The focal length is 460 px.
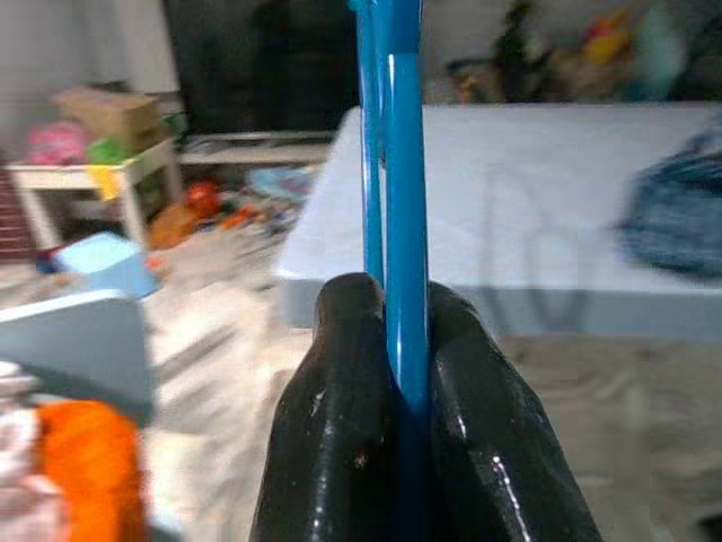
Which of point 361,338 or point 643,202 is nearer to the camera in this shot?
point 361,338

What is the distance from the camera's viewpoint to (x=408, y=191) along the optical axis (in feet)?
0.255

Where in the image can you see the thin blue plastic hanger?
(388, 171)

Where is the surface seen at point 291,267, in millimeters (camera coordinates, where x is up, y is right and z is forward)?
(2, -55, 353)

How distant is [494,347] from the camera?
0.234 ft

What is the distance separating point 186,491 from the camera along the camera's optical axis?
1.001m

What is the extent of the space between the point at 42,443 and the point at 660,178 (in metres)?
0.592

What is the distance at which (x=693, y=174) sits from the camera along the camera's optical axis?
39.3cm

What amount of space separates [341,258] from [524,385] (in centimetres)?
30.5

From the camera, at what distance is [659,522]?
913mm

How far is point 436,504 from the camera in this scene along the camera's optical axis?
0.211ft

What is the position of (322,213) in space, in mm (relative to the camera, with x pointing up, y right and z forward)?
(55, -40, 454)

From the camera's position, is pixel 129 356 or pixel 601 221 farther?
pixel 129 356

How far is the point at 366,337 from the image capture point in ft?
0.231

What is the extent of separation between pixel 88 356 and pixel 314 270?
34.3 centimetres

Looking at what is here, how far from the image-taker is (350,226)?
1.391ft

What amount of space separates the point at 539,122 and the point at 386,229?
905 mm
